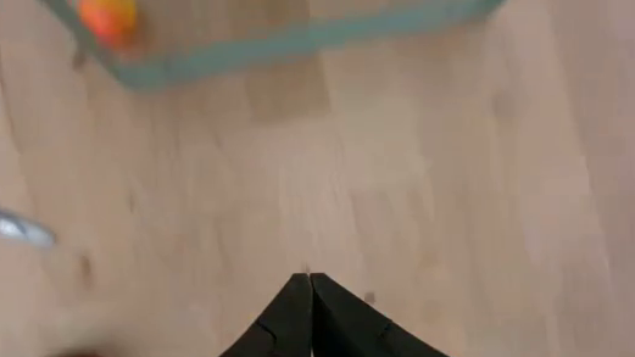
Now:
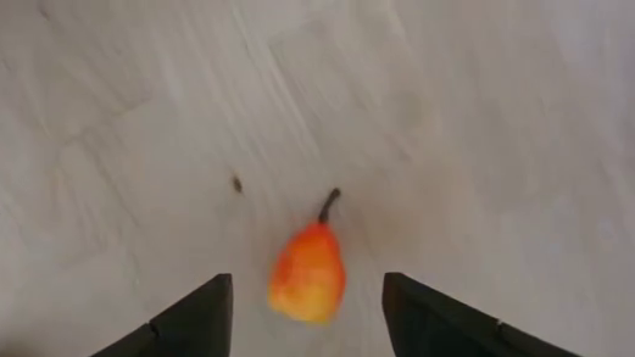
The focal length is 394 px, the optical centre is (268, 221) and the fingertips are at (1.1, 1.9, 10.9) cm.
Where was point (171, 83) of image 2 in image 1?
[283, 204]
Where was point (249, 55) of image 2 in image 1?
[336, 199]
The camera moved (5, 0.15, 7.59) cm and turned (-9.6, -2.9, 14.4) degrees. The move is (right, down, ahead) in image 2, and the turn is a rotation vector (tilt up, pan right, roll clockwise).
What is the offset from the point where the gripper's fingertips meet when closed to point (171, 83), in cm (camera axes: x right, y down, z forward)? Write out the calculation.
In image 1: (283, 204)
Lens distortion: small
With the camera's turn undone = (283, 204) rotated by (9.6, 2.9, -14.4) degrees = (290, 131)
Parallax in x = 290 - 171 = 119 px
Pixels from centre = 290 - 268 = 22 px
Depth = (focal length · move right - pixels from centre · move ahead) / parallax = (394 · 5 - 22 · 7.59) / 119 = (1970 - 166.98) / 119 = 1803.02 / 119 = 15.2 cm
Right of the camera = (x - centre x) · depth / focal length = (171 - 268) · 15.2 / 394 = -3.7 cm
Down from the camera = (y - centre y) · depth / focal length = (83 - 221) · 15.2 / 394 = -5.3 cm
Offset = (right, down, depth) - fingertips = (-3.7, -5.3, 15.2) - (1.1, 1.9, 10.9) = (-4.8, -7.2, 4.3) cm
Between the fingers? no
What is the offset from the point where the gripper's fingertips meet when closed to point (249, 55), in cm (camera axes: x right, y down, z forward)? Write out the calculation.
In image 1: (336, 199)
Lens distortion: small
With the camera's turn undone = (336, 199) rotated by (9.6, 2.9, -14.4) degrees = (342, 112)
Parallax in x = 342 - 249 = 93 px
Pixels from centre = 342 - 268 = 74 px
Depth = (focal length · move right - pixels from centre · move ahead) / parallax = (394 · 5 - 74 · 7.59) / 93 = (1970 - 561.66) / 93 = 1408.34 / 93 = 15.1 cm
Right of the camera = (x - centre x) · depth / focal length = (249 - 268) · 15.1 / 394 = -0.7 cm
Down from the camera = (y - centre y) · depth / focal length = (55 - 221) · 15.1 / 394 = -6.4 cm
Offset = (right, down, depth) - fingertips = (-0.7, -6.4, 15.1) - (1.1, 1.9, 10.9) = (-1.8, -8.3, 4.2) cm
Between the fingers? no
